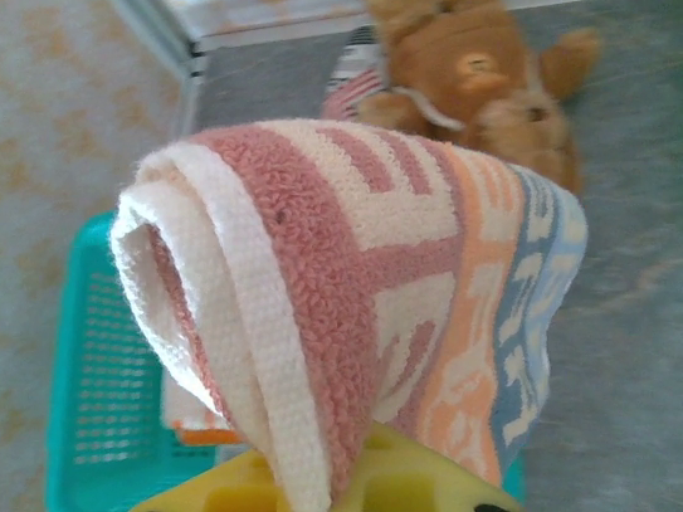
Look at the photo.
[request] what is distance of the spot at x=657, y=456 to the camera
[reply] That's 0.368 metres.
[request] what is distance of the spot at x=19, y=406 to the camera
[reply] That's 0.430 metres.
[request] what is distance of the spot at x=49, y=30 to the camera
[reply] That's 0.462 metres.
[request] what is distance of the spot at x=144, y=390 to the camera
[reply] That's 0.461 metres.
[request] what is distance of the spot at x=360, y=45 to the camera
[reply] That's 0.505 metres.
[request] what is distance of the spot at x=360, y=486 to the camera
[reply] That's 0.068 metres.
